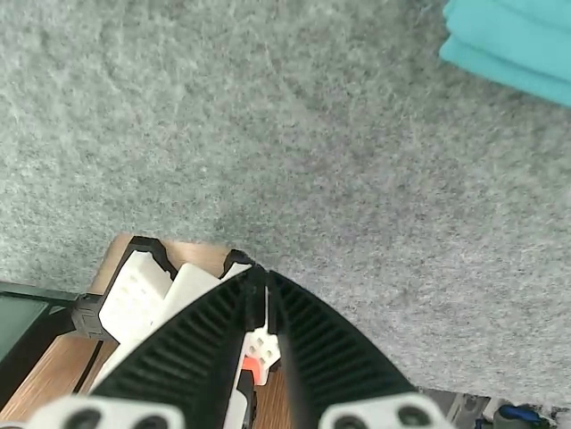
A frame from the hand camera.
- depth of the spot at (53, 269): 24 cm
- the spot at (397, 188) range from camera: 17 cm
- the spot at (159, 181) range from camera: 19 cm
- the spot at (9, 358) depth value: 22 cm
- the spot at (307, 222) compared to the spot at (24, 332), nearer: the spot at (307, 222)
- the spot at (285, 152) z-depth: 17 cm
